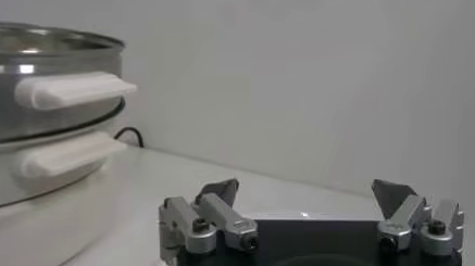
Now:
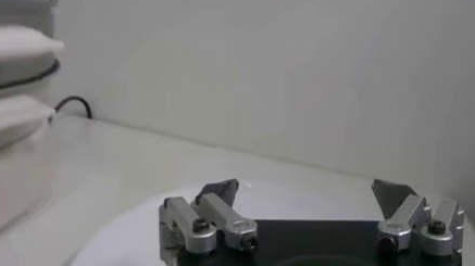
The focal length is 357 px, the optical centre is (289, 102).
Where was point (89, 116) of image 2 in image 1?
[141, 145]
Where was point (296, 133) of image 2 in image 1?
[338, 160]
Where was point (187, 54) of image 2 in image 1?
[233, 86]
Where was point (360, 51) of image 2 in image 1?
[400, 80]
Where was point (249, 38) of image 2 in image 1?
[292, 70]
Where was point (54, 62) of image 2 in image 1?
[121, 100]
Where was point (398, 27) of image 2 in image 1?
[438, 56]
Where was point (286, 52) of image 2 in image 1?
[327, 82]
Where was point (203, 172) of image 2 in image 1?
[250, 199]
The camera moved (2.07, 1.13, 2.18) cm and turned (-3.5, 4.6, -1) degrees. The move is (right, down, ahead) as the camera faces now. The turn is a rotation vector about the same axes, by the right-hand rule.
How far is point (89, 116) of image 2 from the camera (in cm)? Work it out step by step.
Match in image 1: (141, 145)
Lens distortion: small
Without the rotation = (141, 145) rotated by (3.5, -4.6, 1) degrees = (107, 121)
Parallax in x = 107 − 89 = 18 px
Pixels from centre = 107 − 289 = -182 px
Depth = (focal length × move right − pixels from centre × move ahead) / parallax = (357 × 2.07 − (-182) × 2.18) / 18 = (738.99 − (-396.76)) / 18 = 1135.75 / 18 = 63.1 cm
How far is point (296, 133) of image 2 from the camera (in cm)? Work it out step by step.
Match in image 1: (338, 160)
Lens distortion: small
Without the rotation = (338, 160) rotated by (3.5, -4.6, 1) degrees = (308, 138)
Parallax in x = 308 − 296 = 12 px
Pixels from centre = 308 − 289 = 19 px
Depth = (focal length × move right − pixels from centre × move ahead) / parallax = (357 × 2.07 − 19 × 2.18) / 12 = (738.99 − 41.42) / 12 = 697.57 / 12 = 58.1 cm
